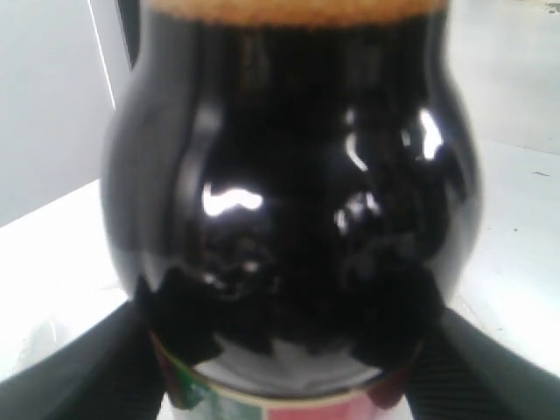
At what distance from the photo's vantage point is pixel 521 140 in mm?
601

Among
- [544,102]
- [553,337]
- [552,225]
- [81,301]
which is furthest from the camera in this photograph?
[544,102]

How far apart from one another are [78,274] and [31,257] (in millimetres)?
55

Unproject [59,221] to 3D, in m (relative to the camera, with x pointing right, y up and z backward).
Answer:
(-0.209, -0.030, -0.414)

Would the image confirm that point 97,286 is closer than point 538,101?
Yes

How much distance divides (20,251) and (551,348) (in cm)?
40.7

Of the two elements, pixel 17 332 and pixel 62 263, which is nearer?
pixel 17 332

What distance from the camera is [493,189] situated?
44.7cm

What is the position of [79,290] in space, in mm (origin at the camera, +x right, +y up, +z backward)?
(-149, -75, -325)

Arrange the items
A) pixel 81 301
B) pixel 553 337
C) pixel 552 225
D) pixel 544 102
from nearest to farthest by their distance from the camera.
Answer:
pixel 553 337
pixel 81 301
pixel 552 225
pixel 544 102

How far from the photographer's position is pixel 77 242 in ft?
1.260

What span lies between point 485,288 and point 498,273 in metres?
0.023

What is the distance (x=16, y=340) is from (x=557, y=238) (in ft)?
1.362

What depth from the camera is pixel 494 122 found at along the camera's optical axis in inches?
24.58

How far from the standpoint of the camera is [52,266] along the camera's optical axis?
1.164 ft

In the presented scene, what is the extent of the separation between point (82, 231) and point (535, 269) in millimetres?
383

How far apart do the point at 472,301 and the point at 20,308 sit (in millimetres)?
322

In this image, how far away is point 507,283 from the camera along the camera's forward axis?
1.041 ft

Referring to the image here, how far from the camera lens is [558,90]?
22.85 inches

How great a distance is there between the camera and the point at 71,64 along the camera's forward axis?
60.8 centimetres

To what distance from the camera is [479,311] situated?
0.970 ft

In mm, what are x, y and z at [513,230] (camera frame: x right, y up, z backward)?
(203, -35, -376)
